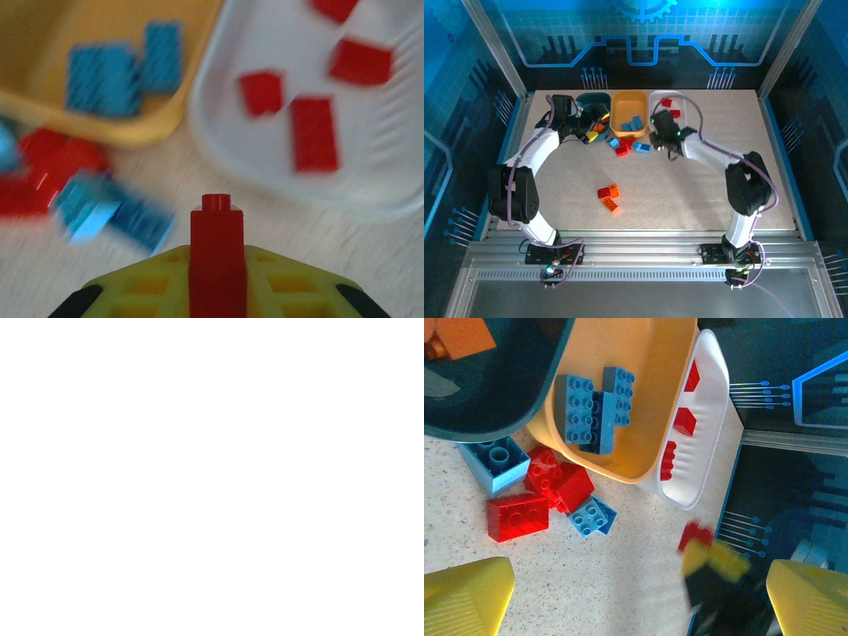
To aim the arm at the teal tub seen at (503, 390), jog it 0.10 meters to the left and 0.04 meters up.
